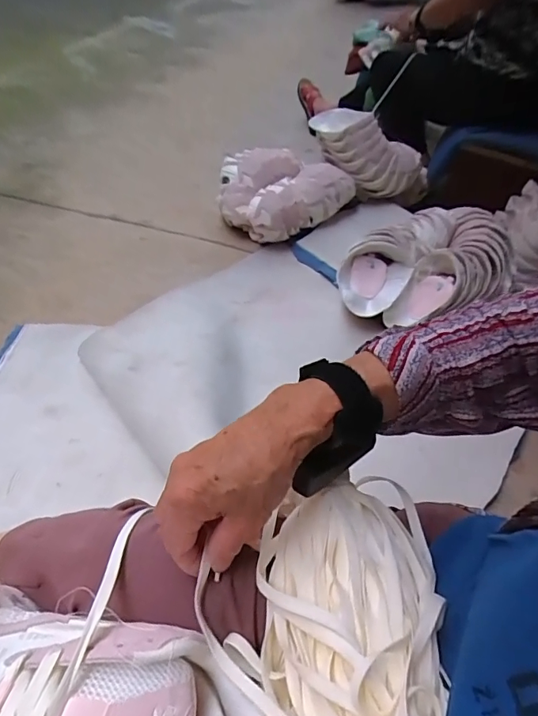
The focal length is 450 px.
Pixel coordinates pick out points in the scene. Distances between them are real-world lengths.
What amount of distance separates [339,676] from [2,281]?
1.133 m

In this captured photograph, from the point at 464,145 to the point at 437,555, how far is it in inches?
51.50

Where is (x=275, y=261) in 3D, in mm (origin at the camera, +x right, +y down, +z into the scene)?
(19, -272, 1287)

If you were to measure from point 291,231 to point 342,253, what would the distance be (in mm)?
158

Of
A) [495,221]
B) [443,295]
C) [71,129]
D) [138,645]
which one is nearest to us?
[138,645]

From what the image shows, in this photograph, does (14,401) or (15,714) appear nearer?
(15,714)

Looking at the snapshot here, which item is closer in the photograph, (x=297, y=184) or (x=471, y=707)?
(x=471, y=707)

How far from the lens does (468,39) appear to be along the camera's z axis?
1.331 meters

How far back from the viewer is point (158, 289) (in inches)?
45.31

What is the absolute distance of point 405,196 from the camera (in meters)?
1.508

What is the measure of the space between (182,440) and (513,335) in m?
0.602

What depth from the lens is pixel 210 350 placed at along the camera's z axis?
960 mm

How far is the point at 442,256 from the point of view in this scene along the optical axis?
1.084 metres

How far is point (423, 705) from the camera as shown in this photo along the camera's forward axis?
26.5cm

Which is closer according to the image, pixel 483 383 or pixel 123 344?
pixel 483 383

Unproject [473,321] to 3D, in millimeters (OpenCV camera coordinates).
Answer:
(136, -24, 303)

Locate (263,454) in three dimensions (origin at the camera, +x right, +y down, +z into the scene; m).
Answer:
(-0.003, 0.058, 0.273)

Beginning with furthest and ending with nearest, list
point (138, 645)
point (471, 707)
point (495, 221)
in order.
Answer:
point (495, 221) > point (138, 645) > point (471, 707)

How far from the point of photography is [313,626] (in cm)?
27.7

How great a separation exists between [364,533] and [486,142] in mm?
1381

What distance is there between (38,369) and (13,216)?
0.643 meters

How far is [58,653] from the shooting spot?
266 millimetres

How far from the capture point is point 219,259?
1.311m
